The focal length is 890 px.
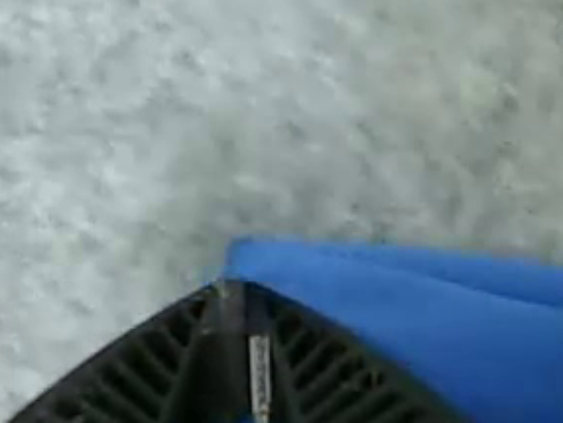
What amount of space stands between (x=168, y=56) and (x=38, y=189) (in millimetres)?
24

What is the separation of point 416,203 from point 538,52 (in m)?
0.027

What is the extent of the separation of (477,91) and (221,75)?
0.115ft

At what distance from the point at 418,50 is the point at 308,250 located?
31mm

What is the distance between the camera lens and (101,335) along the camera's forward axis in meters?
0.119

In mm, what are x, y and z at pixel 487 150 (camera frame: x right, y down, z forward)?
(28, -8, 122)

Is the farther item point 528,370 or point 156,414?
point 528,370

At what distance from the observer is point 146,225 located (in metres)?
0.117

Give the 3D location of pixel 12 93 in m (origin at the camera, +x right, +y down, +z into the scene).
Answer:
(-0.034, -0.015, 0.111)

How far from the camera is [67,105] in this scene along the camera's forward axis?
11.2 cm

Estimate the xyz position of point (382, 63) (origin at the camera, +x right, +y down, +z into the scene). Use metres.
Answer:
(0.013, -0.020, 0.118)

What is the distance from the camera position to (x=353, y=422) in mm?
98

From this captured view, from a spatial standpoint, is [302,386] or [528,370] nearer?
[302,386]

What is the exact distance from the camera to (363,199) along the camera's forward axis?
12.1 cm

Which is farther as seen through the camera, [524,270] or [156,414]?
[524,270]

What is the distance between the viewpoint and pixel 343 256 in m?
0.122

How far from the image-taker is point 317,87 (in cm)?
11.7

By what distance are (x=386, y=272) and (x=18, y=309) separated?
1.92 inches

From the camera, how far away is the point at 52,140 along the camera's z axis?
113 millimetres

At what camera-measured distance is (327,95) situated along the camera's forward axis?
0.117 metres
